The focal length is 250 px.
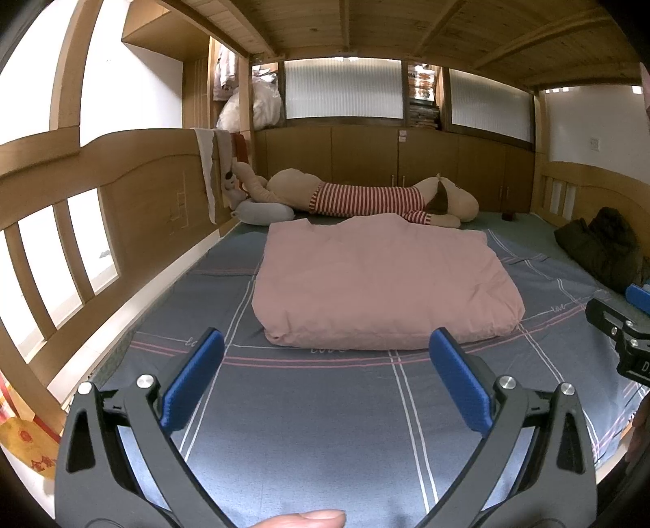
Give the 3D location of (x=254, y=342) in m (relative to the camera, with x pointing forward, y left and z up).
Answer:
(0.443, 0.135, -0.159)

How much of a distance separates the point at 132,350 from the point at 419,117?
6.125 ft

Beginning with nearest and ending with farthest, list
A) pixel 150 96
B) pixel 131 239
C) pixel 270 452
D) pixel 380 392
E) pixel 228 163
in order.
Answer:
pixel 270 452 < pixel 380 392 < pixel 131 239 < pixel 228 163 < pixel 150 96

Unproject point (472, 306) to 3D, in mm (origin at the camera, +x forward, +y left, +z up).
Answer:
(375, -254, -82)

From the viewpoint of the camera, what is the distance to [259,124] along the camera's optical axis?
127.5 cm

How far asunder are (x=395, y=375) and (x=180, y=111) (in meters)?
3.097

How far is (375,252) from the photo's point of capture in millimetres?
475

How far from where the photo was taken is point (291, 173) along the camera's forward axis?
1167 millimetres

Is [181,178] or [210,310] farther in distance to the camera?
[181,178]

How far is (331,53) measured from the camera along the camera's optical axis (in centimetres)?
103.7

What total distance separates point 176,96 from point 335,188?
239.2 cm

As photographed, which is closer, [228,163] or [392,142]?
[228,163]

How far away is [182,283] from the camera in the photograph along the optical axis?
2.122 ft

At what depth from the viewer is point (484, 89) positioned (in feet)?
3.604

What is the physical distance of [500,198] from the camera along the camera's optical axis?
1.345 meters

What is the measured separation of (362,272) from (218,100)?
4.960ft

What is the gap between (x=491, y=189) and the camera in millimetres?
1330

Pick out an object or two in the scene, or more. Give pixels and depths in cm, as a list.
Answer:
- folded pink quilt [377,280]: 42.2 cm
